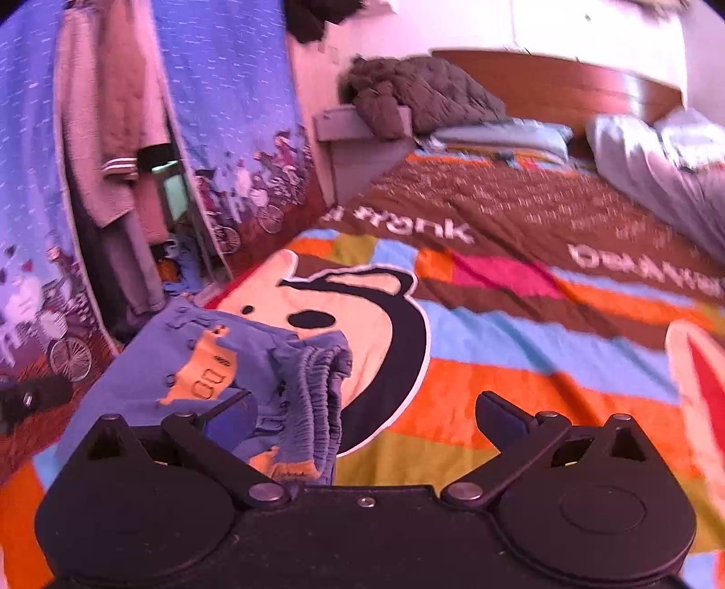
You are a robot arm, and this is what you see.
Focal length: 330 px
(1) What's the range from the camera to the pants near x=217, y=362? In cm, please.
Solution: Around 24.2 centimeters.
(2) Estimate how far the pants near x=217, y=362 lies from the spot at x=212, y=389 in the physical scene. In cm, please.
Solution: Around 2.6 centimeters.
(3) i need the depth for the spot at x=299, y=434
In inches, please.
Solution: Around 7.0 inches.
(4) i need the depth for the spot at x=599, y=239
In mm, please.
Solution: Around 511 millimeters.
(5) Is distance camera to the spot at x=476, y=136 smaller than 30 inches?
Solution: No.
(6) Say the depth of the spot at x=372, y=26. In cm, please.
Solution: Around 143.8 centimeters.
